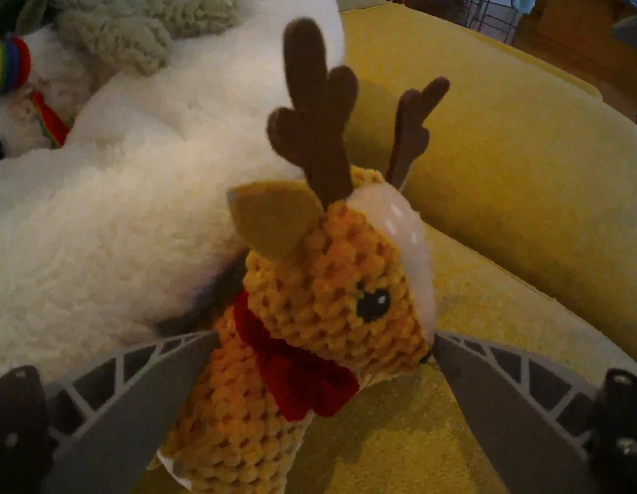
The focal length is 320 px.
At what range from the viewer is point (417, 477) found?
14.0cm

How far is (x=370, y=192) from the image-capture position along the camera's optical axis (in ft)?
0.300

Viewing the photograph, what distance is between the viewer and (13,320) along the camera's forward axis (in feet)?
0.248

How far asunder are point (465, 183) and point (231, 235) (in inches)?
10.36

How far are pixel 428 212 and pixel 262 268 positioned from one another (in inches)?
10.27

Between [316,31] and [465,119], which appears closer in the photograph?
[316,31]

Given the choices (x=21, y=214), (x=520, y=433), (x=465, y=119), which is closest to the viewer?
(x=520, y=433)

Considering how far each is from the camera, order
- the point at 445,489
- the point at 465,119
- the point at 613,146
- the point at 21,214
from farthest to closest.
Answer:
the point at 613,146 → the point at 465,119 → the point at 445,489 → the point at 21,214

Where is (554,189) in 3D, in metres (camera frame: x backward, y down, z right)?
(-0.302, -0.059, 0.245)

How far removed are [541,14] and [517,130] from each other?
13.413ft

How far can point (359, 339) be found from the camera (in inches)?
3.54

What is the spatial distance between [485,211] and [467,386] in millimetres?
251

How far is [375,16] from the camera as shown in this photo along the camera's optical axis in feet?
1.853

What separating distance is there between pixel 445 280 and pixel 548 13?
430.4 centimetres

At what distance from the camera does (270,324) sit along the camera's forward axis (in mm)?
95

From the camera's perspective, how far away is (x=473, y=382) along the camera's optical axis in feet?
0.273

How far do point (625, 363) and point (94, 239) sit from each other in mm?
340

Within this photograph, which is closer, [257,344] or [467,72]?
[257,344]

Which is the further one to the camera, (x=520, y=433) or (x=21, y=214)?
(x=21, y=214)

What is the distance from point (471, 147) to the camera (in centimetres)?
32.5

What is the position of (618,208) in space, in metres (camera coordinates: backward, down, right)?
(-0.299, -0.043, 0.333)

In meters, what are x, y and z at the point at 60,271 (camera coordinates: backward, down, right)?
(-0.085, 0.007, -0.076)

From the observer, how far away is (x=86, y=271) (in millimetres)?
89
